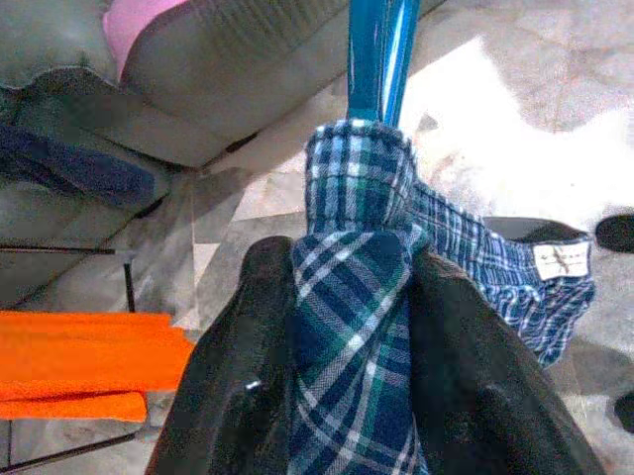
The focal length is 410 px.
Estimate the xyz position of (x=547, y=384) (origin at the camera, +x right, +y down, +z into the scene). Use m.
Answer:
(0.035, 0.022, 0.060)

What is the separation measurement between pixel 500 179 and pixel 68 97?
0.906 m

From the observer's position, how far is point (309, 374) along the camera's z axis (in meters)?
0.074

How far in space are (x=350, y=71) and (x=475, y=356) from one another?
7.1cm

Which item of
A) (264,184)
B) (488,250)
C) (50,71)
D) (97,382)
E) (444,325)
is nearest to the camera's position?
(444,325)

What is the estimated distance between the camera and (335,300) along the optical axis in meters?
0.076

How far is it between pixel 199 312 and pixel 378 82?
3.445 feet

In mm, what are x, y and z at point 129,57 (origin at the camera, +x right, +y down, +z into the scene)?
(-366, -346, 765)

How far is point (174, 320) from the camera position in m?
1.098

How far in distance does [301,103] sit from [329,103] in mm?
72

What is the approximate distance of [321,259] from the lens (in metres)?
0.079

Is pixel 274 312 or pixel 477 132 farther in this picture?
pixel 477 132

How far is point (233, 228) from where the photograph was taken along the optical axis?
108.0cm

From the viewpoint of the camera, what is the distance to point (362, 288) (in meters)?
0.076

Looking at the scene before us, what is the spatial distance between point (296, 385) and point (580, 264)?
28.6 cm

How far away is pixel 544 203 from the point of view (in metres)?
0.750

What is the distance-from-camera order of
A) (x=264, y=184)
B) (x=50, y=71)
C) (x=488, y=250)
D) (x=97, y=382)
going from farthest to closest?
(x=264, y=184), (x=50, y=71), (x=97, y=382), (x=488, y=250)

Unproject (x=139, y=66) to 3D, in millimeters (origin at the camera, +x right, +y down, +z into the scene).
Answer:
(-355, -336, 783)

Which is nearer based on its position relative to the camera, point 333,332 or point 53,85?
point 333,332

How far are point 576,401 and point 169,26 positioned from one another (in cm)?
96.1

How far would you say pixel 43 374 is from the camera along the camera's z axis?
0.518 m

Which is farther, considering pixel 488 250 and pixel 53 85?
pixel 53 85

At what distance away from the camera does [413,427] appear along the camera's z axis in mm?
75
